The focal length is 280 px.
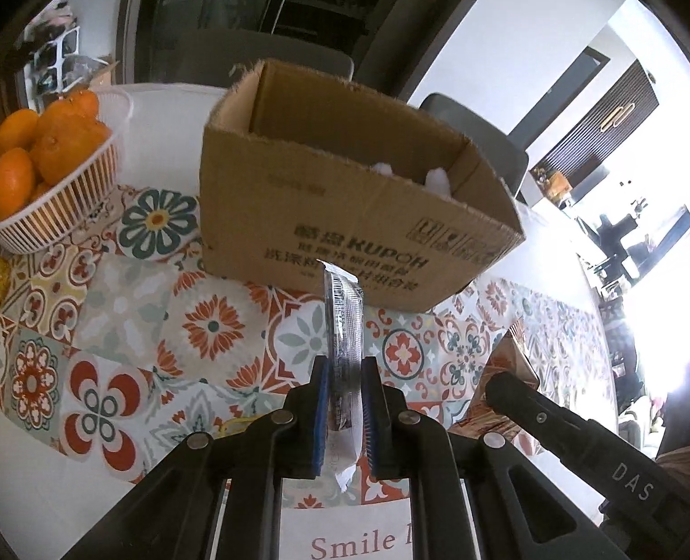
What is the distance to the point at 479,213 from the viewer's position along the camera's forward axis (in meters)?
0.161

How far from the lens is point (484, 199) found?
0.770ft

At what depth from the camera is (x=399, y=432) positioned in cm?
7.4

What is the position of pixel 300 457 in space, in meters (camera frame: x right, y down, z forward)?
(-0.013, 0.050, 0.066)

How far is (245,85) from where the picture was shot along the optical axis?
0.161 metres

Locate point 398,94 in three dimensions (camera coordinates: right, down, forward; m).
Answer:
(0.257, -0.900, 1.106)

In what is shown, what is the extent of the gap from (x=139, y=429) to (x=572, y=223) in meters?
3.308

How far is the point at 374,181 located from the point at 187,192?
0.235m

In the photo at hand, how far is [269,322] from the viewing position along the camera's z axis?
236mm

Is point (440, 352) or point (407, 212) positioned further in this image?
point (440, 352)

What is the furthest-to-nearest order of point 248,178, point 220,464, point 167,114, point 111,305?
point 167,114
point 111,305
point 248,178
point 220,464

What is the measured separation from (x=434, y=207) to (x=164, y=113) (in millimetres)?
440

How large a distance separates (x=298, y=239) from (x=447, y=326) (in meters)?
0.216

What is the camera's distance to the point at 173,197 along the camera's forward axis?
258 mm

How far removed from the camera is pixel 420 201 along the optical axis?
0.154 m

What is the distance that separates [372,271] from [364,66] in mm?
1491

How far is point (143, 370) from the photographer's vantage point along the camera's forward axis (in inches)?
6.85

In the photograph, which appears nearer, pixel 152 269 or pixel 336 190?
pixel 336 190

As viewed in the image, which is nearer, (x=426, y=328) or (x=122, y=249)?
(x=122, y=249)

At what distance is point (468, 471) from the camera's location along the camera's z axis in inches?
2.41

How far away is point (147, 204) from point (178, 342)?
0.163m

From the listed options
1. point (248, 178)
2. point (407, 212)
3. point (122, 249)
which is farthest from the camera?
point (122, 249)

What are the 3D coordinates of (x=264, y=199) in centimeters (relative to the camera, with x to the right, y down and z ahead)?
(-4.7, -4.8, 15.4)
